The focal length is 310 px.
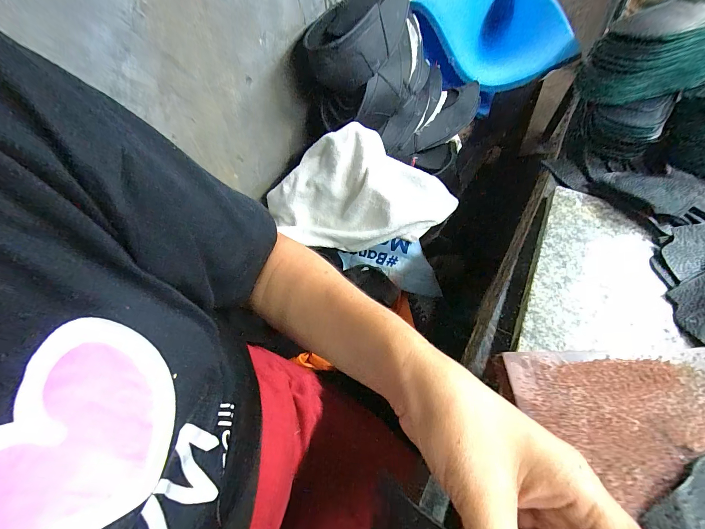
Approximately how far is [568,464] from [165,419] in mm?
221

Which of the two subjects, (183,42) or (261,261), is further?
(183,42)

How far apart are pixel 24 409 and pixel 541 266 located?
1.250ft

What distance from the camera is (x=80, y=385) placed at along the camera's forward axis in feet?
0.533

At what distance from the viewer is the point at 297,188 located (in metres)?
0.590

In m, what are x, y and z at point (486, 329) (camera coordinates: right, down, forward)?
(0.127, 0.061, 0.289)

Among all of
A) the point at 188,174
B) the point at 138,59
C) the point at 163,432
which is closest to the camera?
the point at 163,432

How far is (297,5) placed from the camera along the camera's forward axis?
53.5 cm

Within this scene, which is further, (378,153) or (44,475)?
(378,153)

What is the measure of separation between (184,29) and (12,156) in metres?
0.387

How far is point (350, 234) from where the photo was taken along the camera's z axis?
544 millimetres

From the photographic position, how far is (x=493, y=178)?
0.770 meters

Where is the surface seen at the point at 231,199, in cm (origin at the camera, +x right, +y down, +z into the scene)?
(-10.0, -5.3, 25.2)

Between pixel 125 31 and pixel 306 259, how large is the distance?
355mm

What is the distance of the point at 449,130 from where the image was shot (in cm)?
72.4

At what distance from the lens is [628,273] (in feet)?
0.974

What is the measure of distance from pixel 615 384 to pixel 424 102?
65.5 cm

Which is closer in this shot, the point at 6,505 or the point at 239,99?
the point at 6,505

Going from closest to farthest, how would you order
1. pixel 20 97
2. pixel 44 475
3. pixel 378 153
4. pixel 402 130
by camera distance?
1. pixel 20 97
2. pixel 44 475
3. pixel 378 153
4. pixel 402 130

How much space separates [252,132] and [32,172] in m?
0.489

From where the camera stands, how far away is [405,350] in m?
0.180

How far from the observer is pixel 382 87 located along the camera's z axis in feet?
1.908

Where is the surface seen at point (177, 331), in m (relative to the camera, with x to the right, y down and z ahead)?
(-0.120, 0.046, 0.209)
